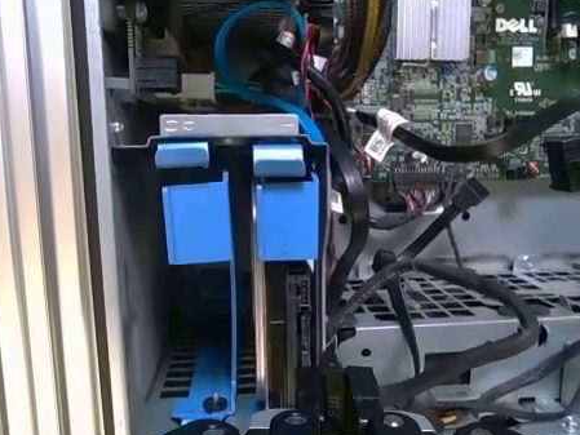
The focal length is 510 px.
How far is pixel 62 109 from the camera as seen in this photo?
0.995ft

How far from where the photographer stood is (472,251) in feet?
1.10

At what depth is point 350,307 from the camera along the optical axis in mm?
242

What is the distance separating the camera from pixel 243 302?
21.1 cm

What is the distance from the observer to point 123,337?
0.526 ft

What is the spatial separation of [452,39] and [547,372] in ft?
0.61

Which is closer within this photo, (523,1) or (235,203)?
(235,203)

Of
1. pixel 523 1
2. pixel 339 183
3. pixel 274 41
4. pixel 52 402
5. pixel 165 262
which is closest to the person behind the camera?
pixel 339 183

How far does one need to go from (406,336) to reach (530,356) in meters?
0.07

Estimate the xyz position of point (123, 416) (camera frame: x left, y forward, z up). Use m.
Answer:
(0.053, 0.161, -0.063)

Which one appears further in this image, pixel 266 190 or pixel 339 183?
pixel 339 183

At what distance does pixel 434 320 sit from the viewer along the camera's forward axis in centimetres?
24.7

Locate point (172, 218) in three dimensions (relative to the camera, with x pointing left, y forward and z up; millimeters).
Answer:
(38, 165, 0)

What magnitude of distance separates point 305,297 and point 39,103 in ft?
0.71

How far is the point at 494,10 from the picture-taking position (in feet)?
0.99

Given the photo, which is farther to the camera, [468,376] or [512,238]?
[512,238]

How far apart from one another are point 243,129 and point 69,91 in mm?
186

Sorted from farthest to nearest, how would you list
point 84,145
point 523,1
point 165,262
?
point 523,1
point 165,262
point 84,145

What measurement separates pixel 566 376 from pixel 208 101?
216mm

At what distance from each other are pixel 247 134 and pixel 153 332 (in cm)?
11.3

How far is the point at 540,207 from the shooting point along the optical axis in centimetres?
33.7

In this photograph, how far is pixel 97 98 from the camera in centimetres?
14.6

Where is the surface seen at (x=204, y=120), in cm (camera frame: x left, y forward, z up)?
(2.7, 16.3, 3.1)
